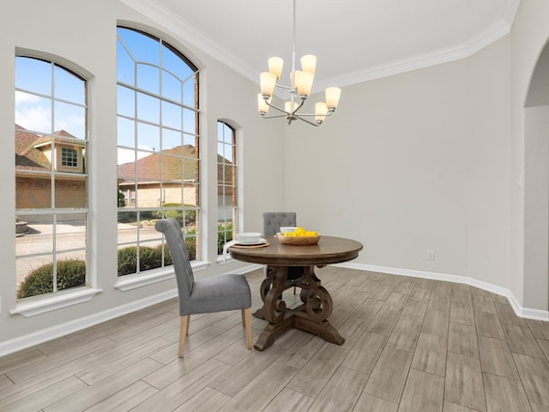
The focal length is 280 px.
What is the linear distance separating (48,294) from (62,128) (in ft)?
4.60

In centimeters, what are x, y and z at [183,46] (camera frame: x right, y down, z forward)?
(-107, -189, 337)

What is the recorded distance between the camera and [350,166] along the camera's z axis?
14.8 feet

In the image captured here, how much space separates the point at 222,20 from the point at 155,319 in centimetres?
327

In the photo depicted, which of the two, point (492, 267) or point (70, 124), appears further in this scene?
point (492, 267)

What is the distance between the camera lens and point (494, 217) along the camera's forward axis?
10.7 ft

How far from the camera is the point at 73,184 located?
257 centimetres

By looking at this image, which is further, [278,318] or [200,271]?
[200,271]

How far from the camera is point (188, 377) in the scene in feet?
5.81

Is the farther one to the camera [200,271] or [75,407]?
[200,271]

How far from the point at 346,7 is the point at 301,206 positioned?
9.77 feet

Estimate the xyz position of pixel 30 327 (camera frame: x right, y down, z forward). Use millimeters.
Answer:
(-1844, 921, 2217)

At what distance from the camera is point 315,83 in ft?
15.7

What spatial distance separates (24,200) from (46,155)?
1.32 feet

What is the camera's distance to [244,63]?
4.15 meters

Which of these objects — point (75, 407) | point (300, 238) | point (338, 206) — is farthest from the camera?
point (338, 206)

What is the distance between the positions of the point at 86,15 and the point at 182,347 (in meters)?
2.89

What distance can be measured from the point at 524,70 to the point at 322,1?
2.04m

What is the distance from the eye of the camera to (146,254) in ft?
10.4

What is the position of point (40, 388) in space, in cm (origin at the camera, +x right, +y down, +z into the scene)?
(-137, 107, 172)

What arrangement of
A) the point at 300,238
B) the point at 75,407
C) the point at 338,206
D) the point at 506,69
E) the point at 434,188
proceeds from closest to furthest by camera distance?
the point at 75,407 → the point at 300,238 → the point at 506,69 → the point at 434,188 → the point at 338,206

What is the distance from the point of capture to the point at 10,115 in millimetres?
2126

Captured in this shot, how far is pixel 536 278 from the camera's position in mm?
2495
